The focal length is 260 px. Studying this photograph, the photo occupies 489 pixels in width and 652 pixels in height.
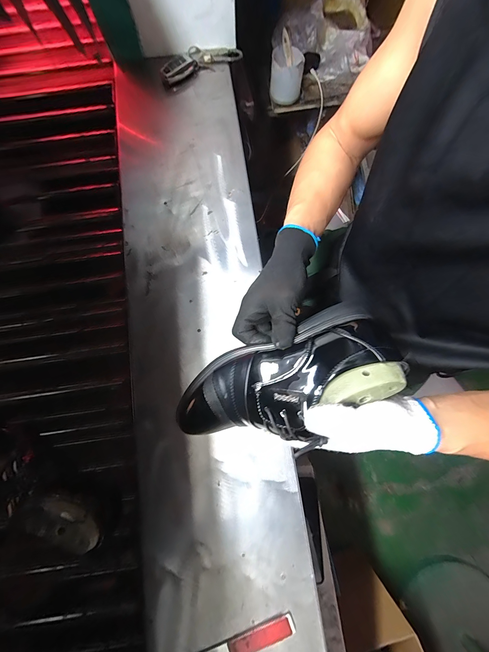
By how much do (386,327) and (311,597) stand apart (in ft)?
1.28

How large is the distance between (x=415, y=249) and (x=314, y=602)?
0.47 m

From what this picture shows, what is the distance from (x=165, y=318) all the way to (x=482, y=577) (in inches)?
59.09

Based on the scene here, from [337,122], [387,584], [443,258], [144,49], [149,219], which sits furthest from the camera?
[387,584]

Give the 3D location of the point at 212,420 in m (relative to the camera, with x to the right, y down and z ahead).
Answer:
(-0.044, 0.125, 0.341)

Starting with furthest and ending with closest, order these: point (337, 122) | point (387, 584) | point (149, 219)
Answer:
point (387, 584) > point (149, 219) > point (337, 122)

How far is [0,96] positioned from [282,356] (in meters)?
0.89

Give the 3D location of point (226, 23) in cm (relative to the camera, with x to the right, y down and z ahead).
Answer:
(-3.6, -58.2, 49.8)

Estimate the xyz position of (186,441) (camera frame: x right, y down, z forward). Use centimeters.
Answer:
(-8.7, 17.1, 38.1)

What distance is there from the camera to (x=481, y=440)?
10.95 inches

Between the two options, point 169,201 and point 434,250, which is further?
point 169,201

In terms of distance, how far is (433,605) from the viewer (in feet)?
2.93

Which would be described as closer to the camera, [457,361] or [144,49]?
[457,361]

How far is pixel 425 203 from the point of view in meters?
0.23

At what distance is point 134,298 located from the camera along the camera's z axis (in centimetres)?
42.4

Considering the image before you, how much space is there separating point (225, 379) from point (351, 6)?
1264 mm

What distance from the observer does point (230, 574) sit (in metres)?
0.35

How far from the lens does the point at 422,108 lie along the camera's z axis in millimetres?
220

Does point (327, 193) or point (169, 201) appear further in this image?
point (169, 201)

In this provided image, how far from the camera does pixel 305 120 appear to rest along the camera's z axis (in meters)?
1.24

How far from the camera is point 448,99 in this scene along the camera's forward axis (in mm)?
200

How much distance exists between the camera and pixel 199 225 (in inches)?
17.96

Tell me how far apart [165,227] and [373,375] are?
401 millimetres
